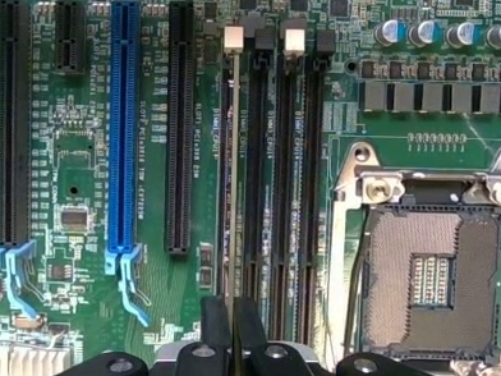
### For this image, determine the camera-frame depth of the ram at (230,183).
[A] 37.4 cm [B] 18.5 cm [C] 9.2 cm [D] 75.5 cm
B

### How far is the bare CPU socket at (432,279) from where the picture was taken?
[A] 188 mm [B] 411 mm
A

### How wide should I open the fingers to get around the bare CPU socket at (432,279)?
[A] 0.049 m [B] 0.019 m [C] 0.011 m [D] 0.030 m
A

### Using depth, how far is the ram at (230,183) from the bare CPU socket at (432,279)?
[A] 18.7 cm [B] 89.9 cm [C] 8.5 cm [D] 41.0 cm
C

